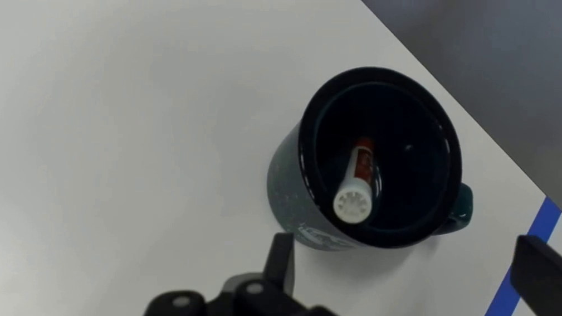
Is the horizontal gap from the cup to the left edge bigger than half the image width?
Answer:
yes
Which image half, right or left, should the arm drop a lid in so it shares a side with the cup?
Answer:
right
